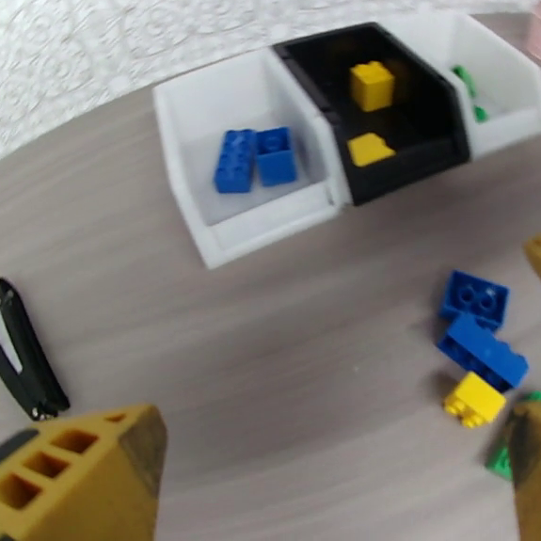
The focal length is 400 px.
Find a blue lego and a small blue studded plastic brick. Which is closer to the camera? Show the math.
Blue lego: at (469, 345), depth ≈ 24.0 cm
Small blue studded plastic brick: at (277, 162), depth ≈ 32.4 cm
Compare the depths: 24.0 < 32.4
Closer: blue lego
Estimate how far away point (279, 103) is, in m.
0.35
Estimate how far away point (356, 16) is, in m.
0.52
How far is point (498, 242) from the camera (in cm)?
31.6
